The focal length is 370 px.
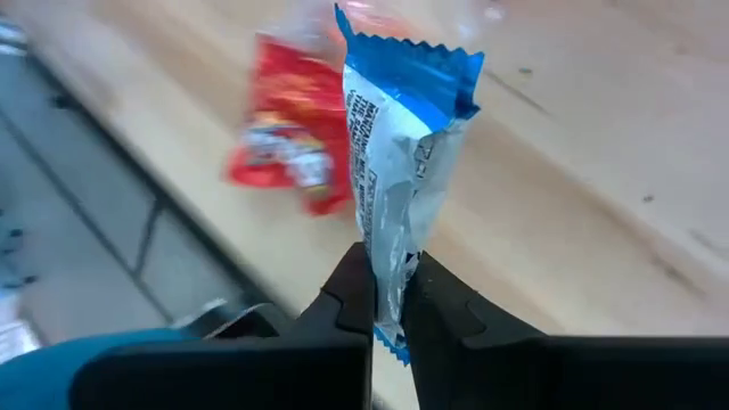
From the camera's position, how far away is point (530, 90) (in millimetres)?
120

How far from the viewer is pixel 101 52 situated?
9.40 inches

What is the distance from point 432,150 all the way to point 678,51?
0.286 feet

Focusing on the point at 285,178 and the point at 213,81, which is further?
the point at 213,81

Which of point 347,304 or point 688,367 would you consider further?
point 347,304

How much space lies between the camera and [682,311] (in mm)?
113

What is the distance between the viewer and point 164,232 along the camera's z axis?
2.989 feet

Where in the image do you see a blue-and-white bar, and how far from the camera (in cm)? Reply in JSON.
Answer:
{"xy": [404, 137], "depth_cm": 6.4}

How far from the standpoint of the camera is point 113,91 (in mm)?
242

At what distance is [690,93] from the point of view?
0.329 feet

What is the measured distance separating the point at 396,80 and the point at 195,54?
17.0 cm

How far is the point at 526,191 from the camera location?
127 millimetres

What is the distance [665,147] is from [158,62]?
239 millimetres

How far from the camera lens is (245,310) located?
0.192 m

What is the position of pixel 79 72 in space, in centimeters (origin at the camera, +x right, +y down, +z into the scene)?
(-19.9, -9.2, 25.8)

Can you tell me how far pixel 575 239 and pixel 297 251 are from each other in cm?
12.4

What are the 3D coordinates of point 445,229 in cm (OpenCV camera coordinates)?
(3.3, 1.1, 14.6)

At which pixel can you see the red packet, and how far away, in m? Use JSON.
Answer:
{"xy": [286, 141], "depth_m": 0.155}

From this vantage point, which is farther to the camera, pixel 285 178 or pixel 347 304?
pixel 285 178
